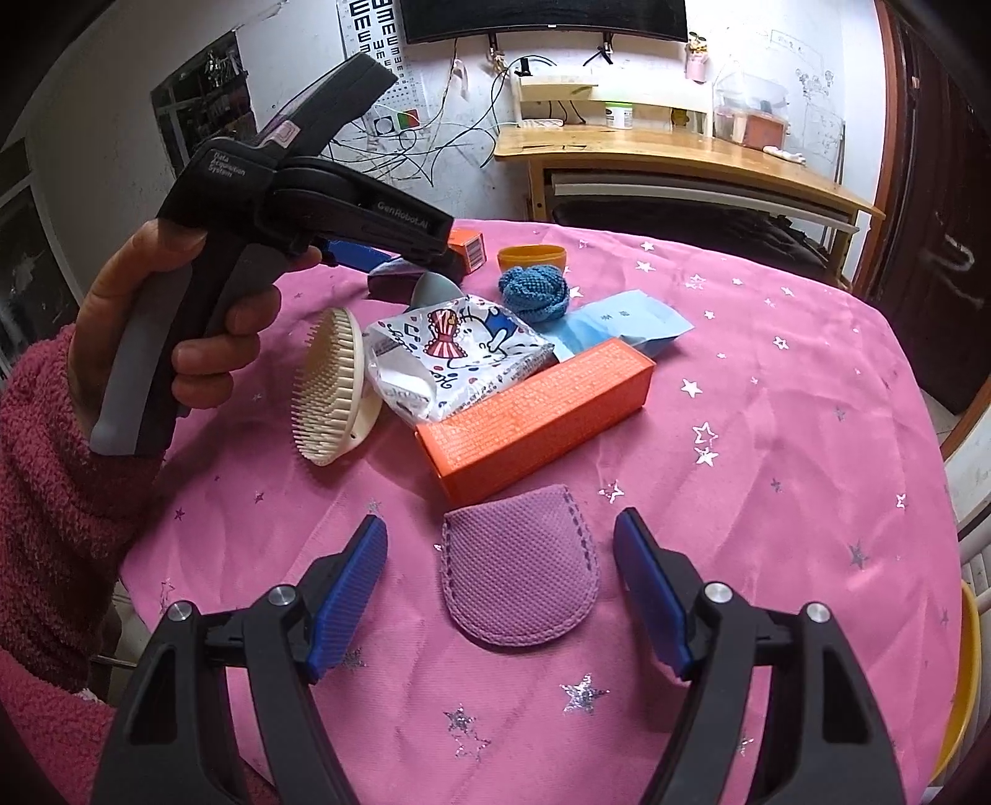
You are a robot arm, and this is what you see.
The long orange box at (493, 443) width, in cm?
Something like 3.0 centimeters.
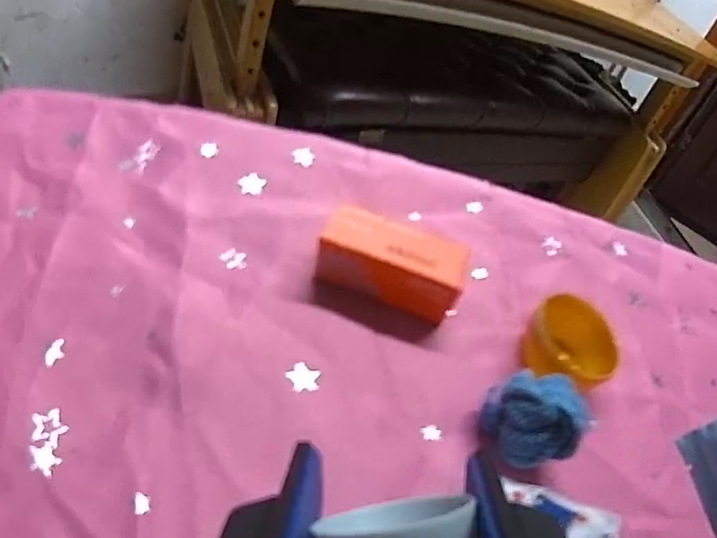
The blue yarn ball at (539, 418) width, in cm?
Something like 3.3 centimeters.
